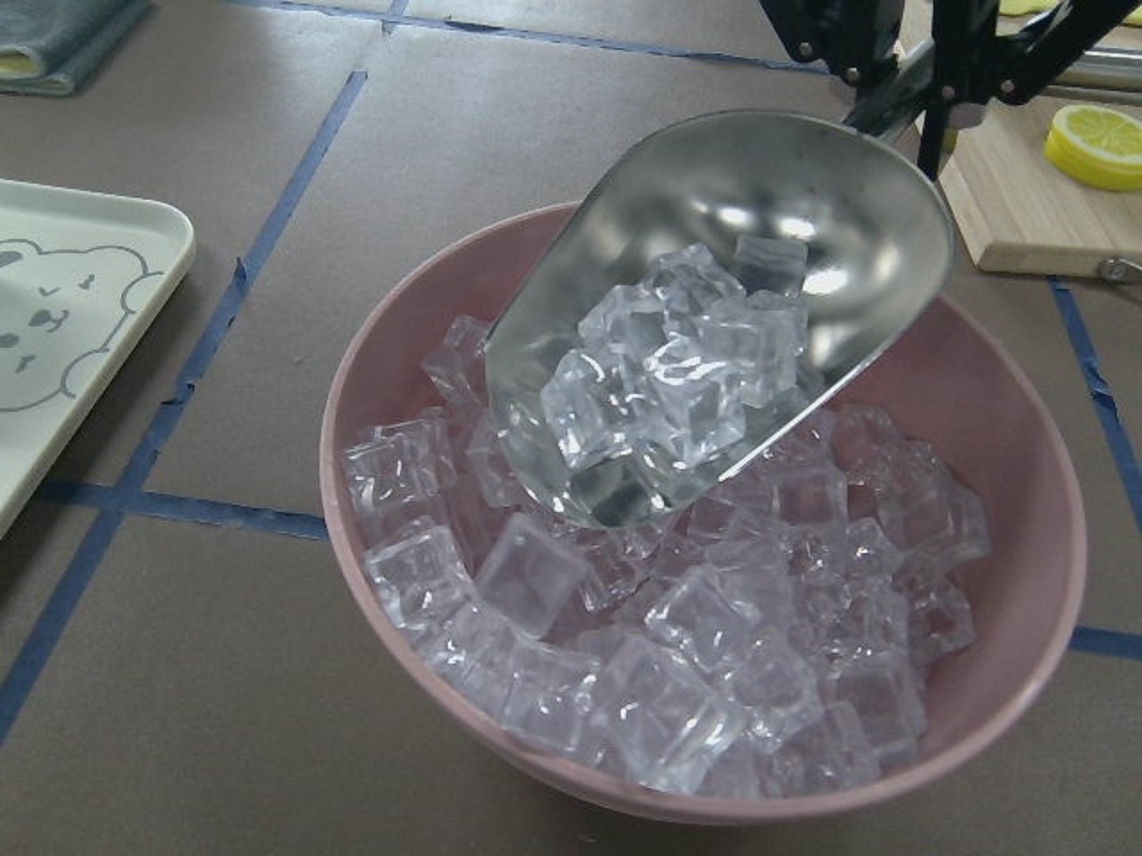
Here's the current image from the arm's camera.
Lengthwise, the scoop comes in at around 5.7 inches.
